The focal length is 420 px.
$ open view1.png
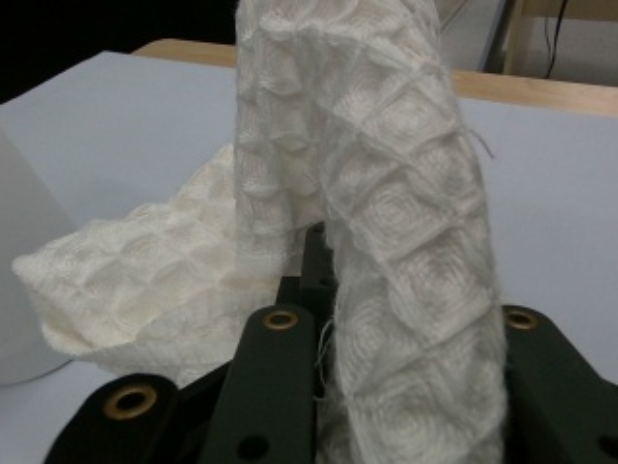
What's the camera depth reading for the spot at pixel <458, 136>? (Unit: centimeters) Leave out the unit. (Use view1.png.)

6.8

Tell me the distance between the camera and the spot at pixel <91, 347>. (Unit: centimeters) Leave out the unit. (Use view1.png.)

13.4

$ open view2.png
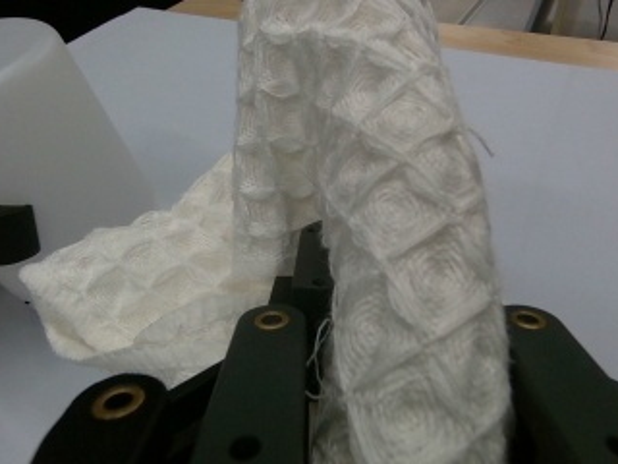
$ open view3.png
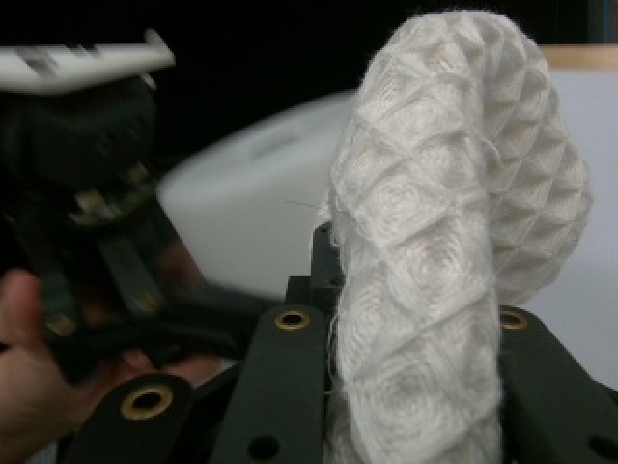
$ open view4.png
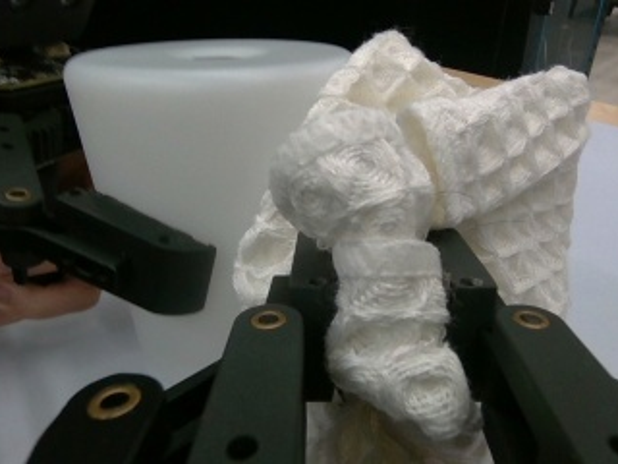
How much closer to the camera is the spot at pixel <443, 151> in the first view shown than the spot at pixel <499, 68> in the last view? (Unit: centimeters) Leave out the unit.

125.6

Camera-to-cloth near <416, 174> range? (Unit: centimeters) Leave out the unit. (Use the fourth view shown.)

7.4

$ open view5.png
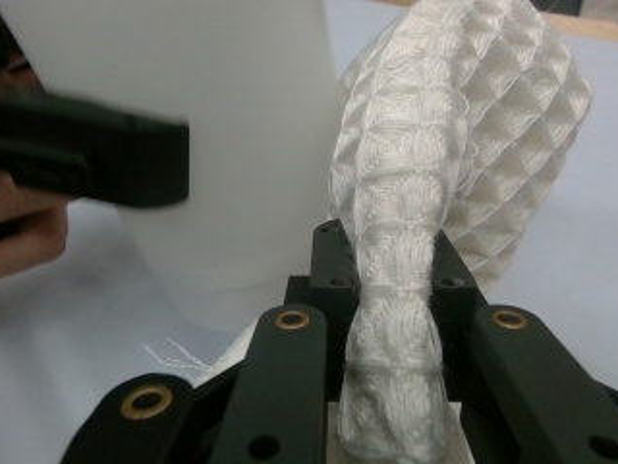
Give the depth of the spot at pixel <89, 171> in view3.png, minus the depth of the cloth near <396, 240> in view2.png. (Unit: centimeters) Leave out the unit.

9.2

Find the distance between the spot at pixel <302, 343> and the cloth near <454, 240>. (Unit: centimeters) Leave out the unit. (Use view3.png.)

3.1

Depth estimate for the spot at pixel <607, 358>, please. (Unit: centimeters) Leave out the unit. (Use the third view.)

18.6

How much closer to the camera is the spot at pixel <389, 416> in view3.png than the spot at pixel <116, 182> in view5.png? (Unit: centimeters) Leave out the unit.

4.6

